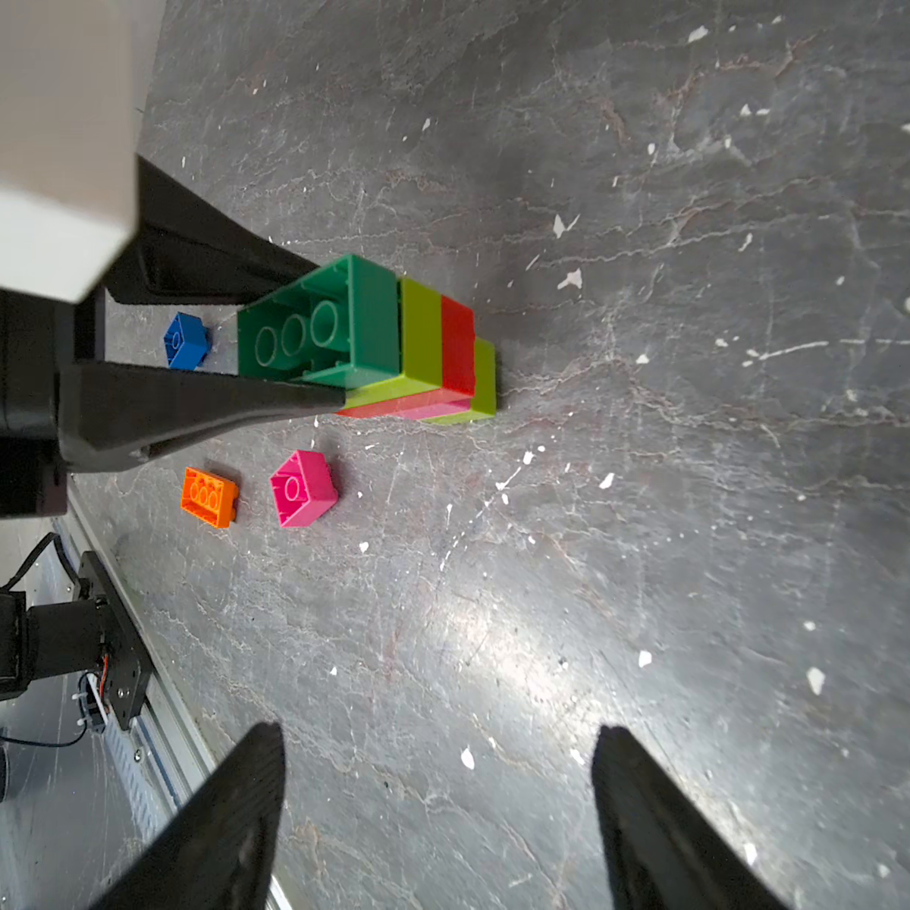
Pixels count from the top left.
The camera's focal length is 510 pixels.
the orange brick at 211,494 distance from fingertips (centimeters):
34
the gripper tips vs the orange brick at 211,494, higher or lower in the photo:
lower
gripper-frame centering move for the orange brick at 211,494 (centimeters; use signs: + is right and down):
-18, 11
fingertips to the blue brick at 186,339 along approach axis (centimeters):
34
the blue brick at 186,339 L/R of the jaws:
left
